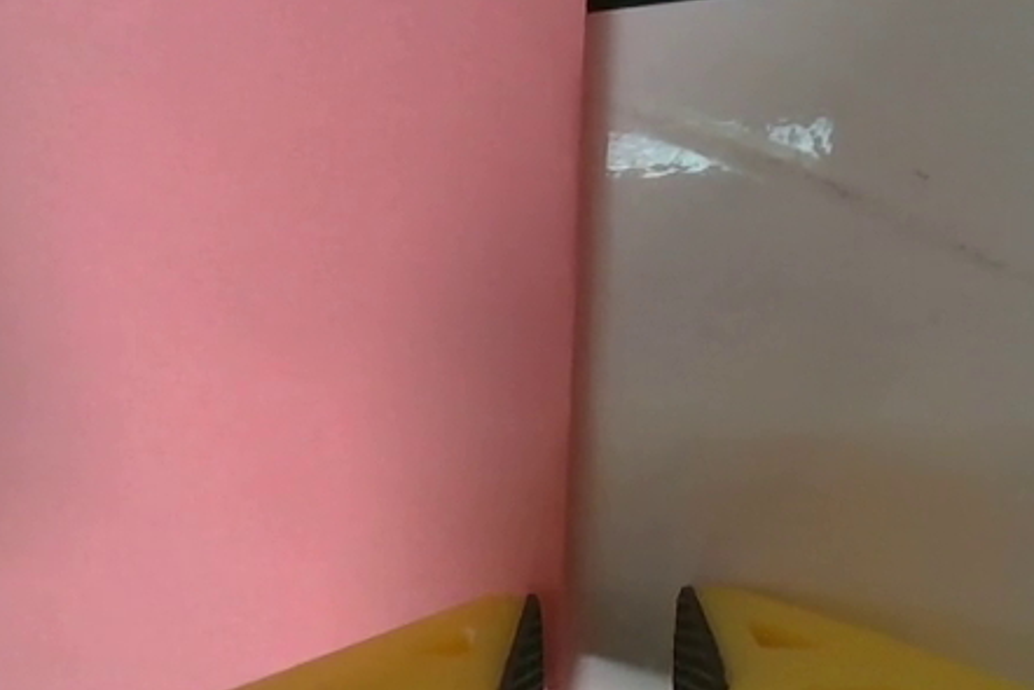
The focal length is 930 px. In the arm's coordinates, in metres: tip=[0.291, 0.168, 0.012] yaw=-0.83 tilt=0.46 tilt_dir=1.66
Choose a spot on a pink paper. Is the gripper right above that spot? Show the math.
Pink paper: pixel (242, 242)
Spot straight below the gripper: (622, 623)
Offset right in the image ≈ -0.043 m
Offset up in the image ≈ 0.039 m
Image right, in the arm's axes = (cos(yaw), sin(yaw)) = (cos(-0.83), sin(-0.83)) = (0.675, -0.738)
Image up, in the arm's axes = (-sin(yaw), cos(yaw)) = (0.738, 0.675)
Move = offset right × image right + offset up × image up = -0.043 × (0.675, -0.738) + 0.039 × (0.738, 0.675) = (0.000, 0.058) m
Goal = tip + move = (0.291, 0.168) + (0.000, 0.058) = (0.291, 0.226) m
Distance to move = √(0.000² + 0.058²) = 0.058 m
Lined up (within 0.02 m)? 0.058 ≥ 0.02, so no
